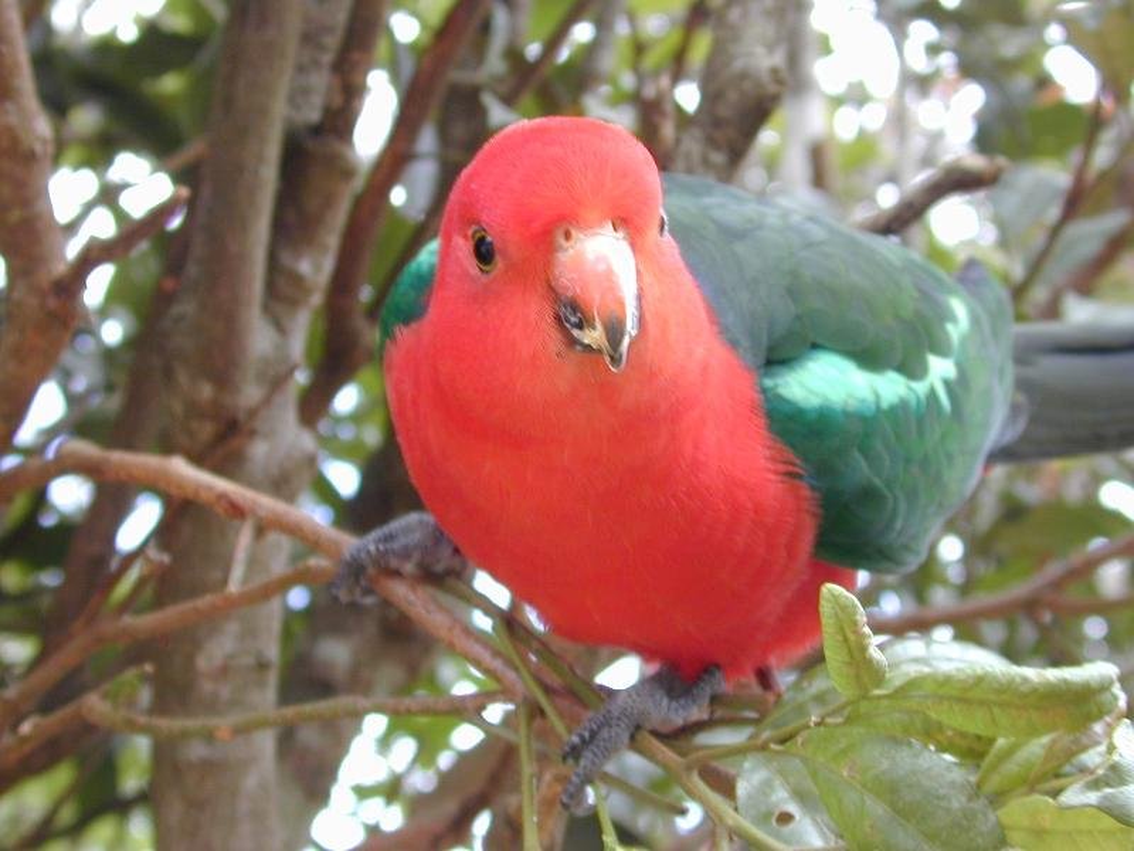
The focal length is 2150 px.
Looking at the picture, what's the actual width of the thin twig at [279, 714]? Use a full sentence. To grasp the thin twig at [279, 714], the gripper must open about 0.5 cm.
